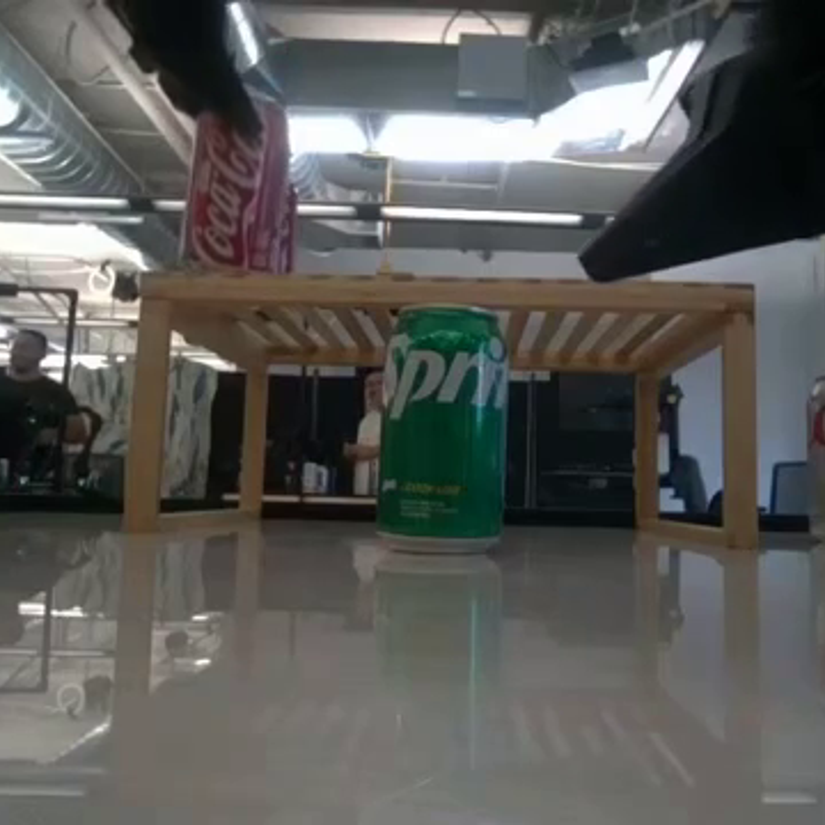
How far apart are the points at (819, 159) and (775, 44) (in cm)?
7.5
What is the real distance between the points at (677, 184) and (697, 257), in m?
0.02
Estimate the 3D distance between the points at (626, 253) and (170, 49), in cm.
37.0
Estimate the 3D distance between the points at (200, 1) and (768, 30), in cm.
35.5
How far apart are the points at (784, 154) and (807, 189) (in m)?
0.01
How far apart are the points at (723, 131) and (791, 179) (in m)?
0.03
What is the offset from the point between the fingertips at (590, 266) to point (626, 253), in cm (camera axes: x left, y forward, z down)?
-1.0, -0.9, -0.3
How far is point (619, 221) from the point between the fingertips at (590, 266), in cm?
1.8
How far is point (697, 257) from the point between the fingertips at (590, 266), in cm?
3.5
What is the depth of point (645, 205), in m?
0.24
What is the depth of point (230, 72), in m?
0.49
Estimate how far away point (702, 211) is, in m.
0.23
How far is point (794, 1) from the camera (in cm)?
24.0
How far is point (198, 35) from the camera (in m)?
0.48
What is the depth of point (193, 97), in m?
0.55
